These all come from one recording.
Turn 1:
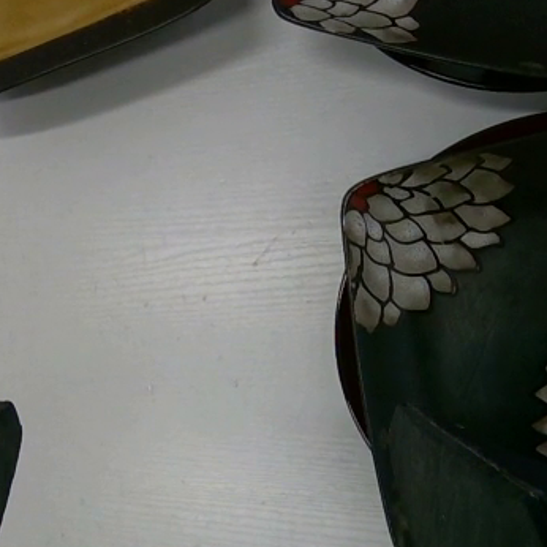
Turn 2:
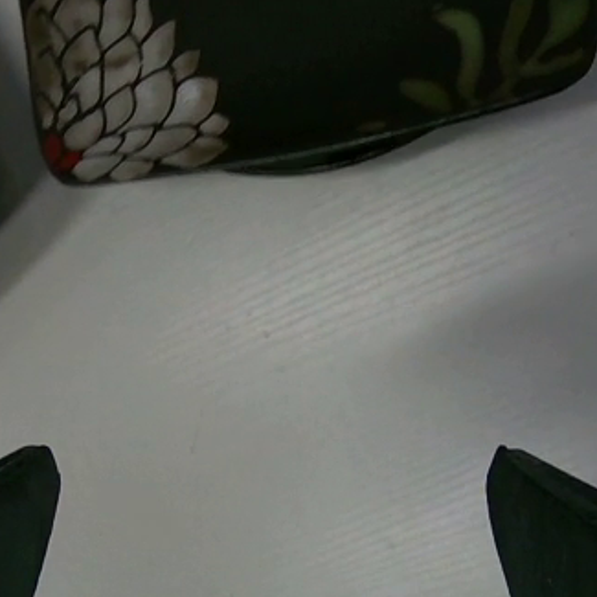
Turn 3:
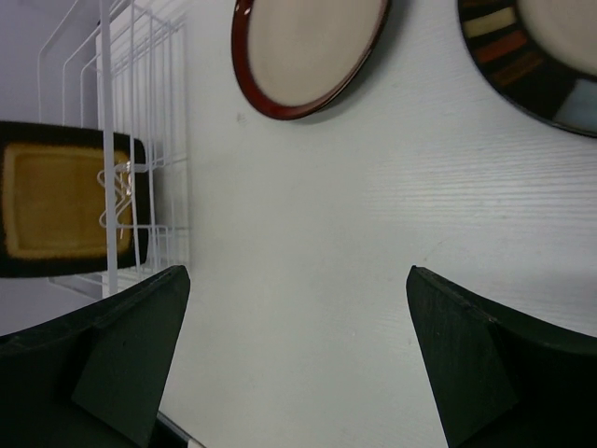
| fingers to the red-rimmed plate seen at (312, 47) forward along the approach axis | 27.0 cm |
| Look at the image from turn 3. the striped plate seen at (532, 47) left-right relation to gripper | right |
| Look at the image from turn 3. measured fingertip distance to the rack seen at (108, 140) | 37.8 cm |
